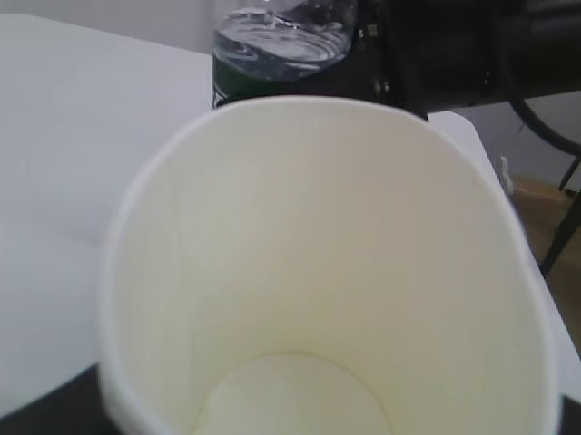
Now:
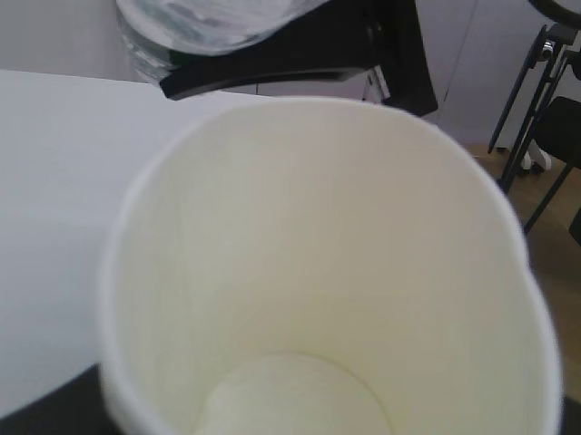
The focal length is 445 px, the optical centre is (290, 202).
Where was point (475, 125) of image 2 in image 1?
[547, 162]
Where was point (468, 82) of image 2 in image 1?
[546, 117]
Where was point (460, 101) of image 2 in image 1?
[535, 135]
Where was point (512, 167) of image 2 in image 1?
out of view
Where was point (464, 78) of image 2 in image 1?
[542, 113]
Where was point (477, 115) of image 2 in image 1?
[551, 152]
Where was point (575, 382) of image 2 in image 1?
out of view
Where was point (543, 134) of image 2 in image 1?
out of view
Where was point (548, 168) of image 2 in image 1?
out of view
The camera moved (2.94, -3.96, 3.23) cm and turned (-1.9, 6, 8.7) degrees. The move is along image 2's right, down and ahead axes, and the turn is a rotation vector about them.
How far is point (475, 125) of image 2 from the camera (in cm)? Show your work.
Match in image 1: (547, 162)
Lens distortion: small
Corrected for the turn = (547, 162) rotated by (1.9, -6, -8.7) degrees = (480, 116)
Parallax in y = 116 - 125 = -9 px, too small to triangulate
Depth by eye ≈ 180.7 cm
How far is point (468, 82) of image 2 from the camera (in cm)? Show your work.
Match in image 1: (546, 117)
Lens distortion: small
Corrected for the turn = (546, 117) rotated by (1.9, -6, -8.7) degrees = (473, 74)
Parallax in y = 74 - 82 = -8 px, too small to triangulate
Depth by eye ≈ 169.0 cm
